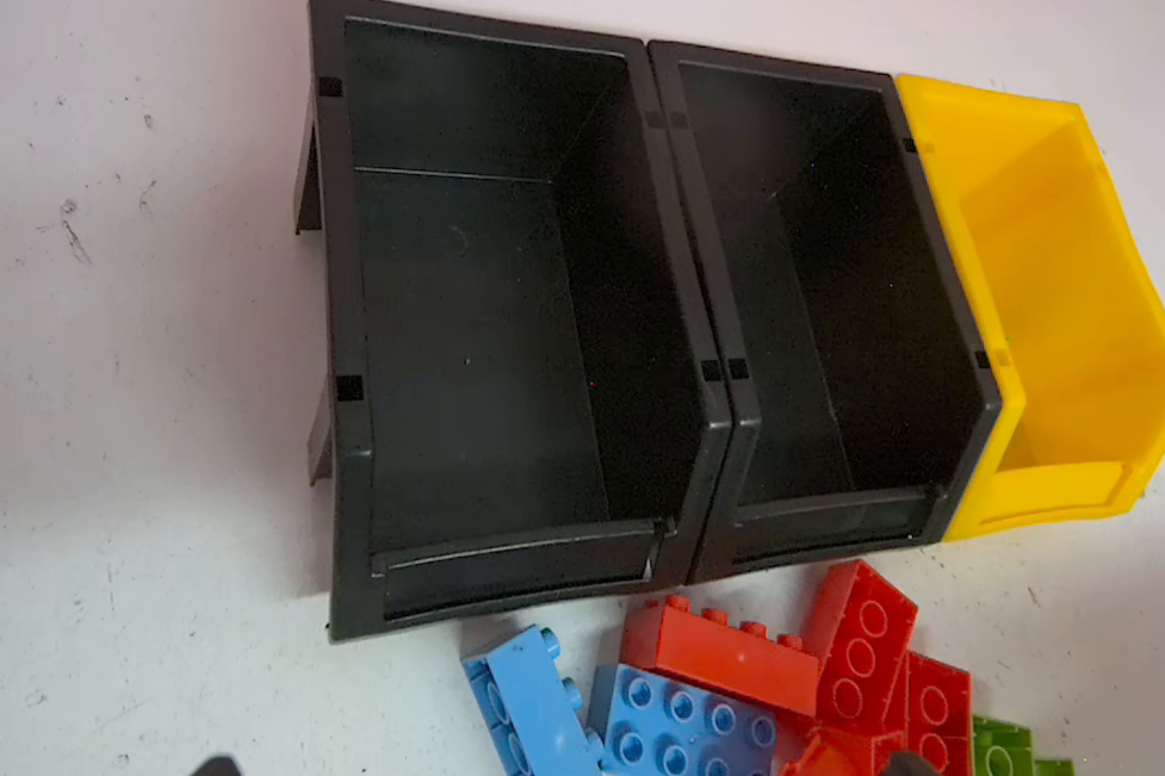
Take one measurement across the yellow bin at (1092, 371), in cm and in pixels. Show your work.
True size ≈ 18.0 cm
Opposite edges: (1032, 99), (1078, 517)
Size in the image = √((1078 - 1032)² + (517 - 99)²) = 421 px
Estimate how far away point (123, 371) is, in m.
0.266
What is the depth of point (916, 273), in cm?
32.5
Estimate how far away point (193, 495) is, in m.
0.260
